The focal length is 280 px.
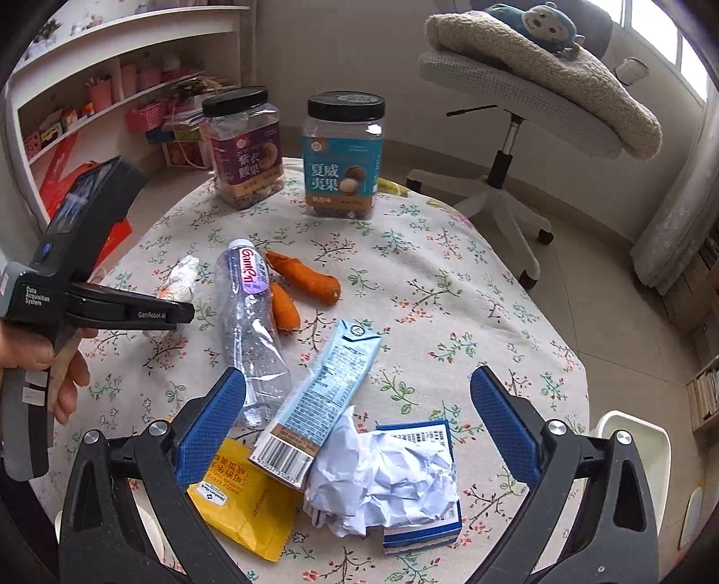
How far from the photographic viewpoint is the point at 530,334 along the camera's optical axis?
0.908 feet

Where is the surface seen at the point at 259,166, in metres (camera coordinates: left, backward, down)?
(0.139, -0.342, -0.178)

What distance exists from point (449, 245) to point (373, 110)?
194 mm

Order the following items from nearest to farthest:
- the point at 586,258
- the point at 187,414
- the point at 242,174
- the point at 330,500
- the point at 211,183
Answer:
the point at 187,414 < the point at 330,500 < the point at 242,174 < the point at 211,183 < the point at 586,258

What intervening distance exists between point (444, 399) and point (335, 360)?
0.358 feet

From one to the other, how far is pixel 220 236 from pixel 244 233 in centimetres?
3.4

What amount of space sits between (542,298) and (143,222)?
1.34 metres

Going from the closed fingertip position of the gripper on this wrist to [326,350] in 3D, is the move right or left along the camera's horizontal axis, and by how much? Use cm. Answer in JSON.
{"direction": "left", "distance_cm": 2.3}

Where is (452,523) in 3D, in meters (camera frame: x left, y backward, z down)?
(-0.065, -0.135, 0.160)

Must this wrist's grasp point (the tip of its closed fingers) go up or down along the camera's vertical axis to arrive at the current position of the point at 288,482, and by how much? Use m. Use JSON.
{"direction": "down", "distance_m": 0.063}

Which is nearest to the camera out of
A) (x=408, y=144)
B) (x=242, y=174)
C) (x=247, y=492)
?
(x=247, y=492)

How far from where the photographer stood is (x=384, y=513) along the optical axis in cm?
13.2

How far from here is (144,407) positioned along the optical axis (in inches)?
7.00

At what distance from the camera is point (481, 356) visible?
0.814 feet

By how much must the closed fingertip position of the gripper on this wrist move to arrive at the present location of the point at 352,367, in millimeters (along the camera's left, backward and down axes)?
(6, -45, 11)

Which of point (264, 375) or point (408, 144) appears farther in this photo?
point (408, 144)

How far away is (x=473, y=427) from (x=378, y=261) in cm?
20.2

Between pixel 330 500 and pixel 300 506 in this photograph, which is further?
pixel 300 506

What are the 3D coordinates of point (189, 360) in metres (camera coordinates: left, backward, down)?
(0.156, -0.215, 0.061)

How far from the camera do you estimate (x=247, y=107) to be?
26.5 cm

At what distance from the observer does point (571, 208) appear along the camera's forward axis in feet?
3.16

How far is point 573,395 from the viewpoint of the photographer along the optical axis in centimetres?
21.7

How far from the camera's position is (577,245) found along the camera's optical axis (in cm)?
89.5

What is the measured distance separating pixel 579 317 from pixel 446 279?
2.212 ft

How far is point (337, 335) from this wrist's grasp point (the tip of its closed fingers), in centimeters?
6.5

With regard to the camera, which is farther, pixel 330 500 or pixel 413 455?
pixel 413 455

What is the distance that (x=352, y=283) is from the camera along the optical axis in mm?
292
